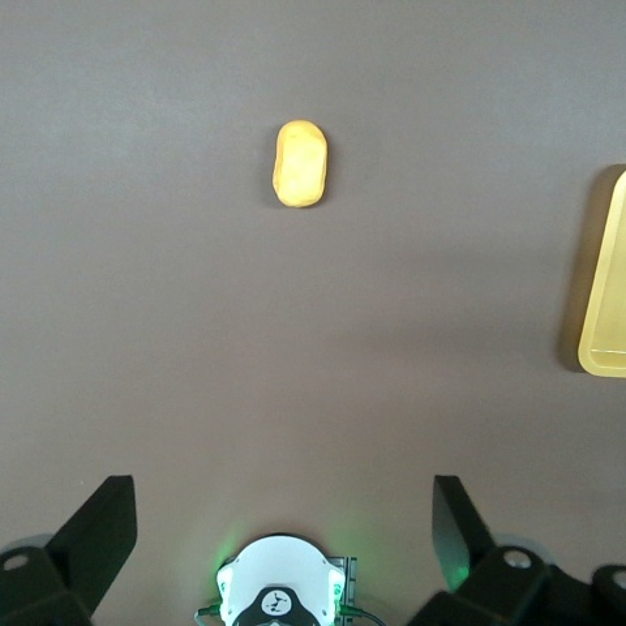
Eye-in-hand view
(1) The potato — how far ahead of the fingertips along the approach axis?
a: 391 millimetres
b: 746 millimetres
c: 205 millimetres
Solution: a
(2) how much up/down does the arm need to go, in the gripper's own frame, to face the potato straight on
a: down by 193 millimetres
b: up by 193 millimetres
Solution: b
